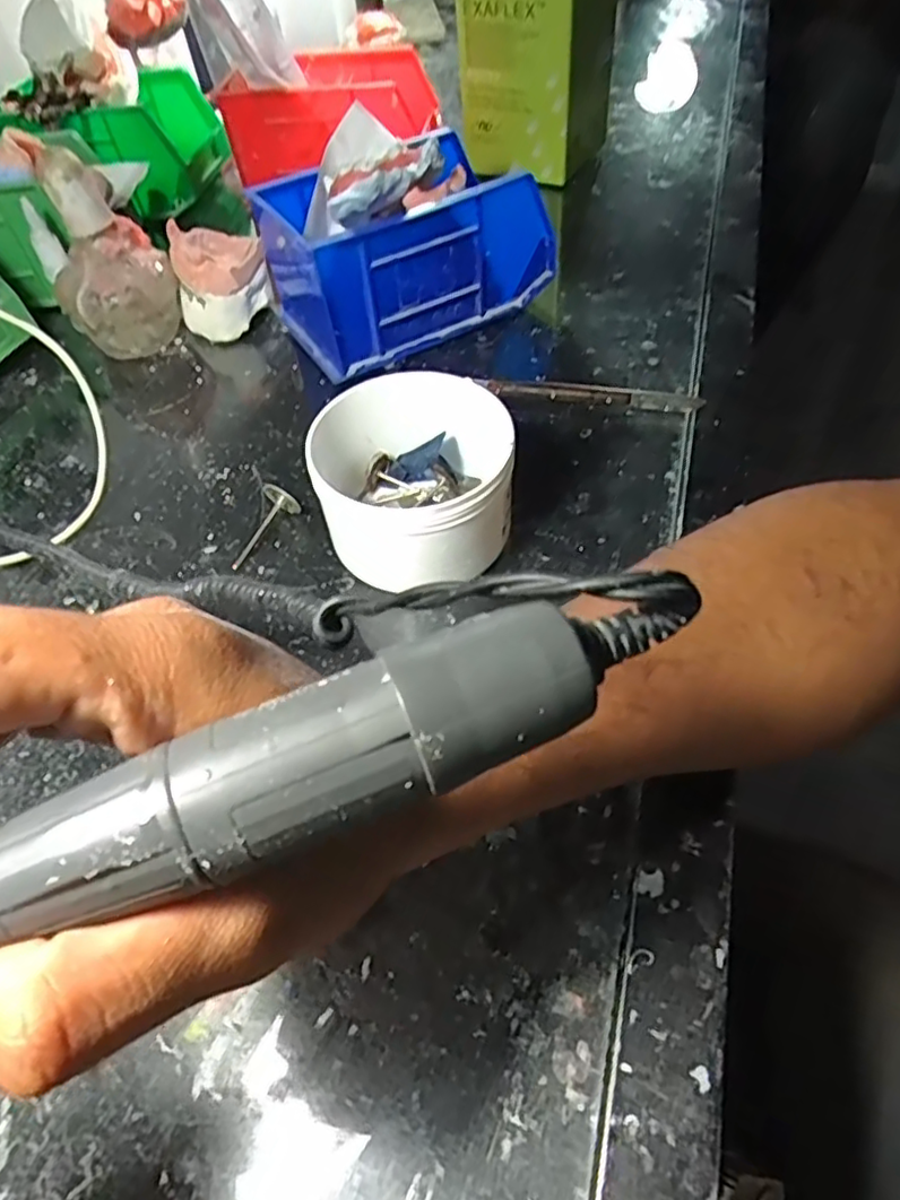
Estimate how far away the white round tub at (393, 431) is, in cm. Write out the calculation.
Edge pixels: (406, 371), (406, 590)
Real size ≈ 10.6 cm
Size in pixels = 590 - 371 = 219 px
Focal length ≈ 700 px
Distance from the camera = focal length · real size / size in pixels = 700 · 10.6 / 219 = 33.9 cm
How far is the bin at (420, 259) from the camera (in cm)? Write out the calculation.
Edge pixels: (275, 295), (548, 212)
Real size ≈ 19.0 cm
Size in pixels = √((548 - 275)² + (295 - 212)²) = 285 px
Distance from the camera = focal length · real size / size in pixels = 700 · 19.0 / 285 = 46.7 cm
